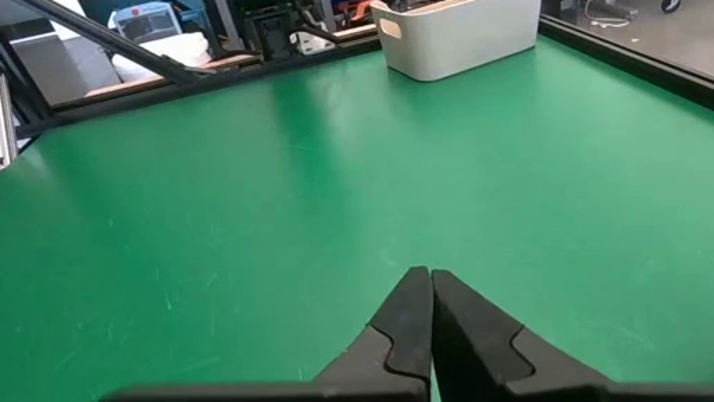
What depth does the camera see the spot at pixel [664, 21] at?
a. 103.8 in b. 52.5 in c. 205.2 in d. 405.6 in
a

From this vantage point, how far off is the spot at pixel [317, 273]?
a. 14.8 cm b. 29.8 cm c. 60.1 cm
b

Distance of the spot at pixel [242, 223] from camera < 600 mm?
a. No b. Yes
b

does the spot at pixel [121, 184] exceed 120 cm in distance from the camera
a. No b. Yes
a

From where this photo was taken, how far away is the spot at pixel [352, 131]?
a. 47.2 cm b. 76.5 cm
a

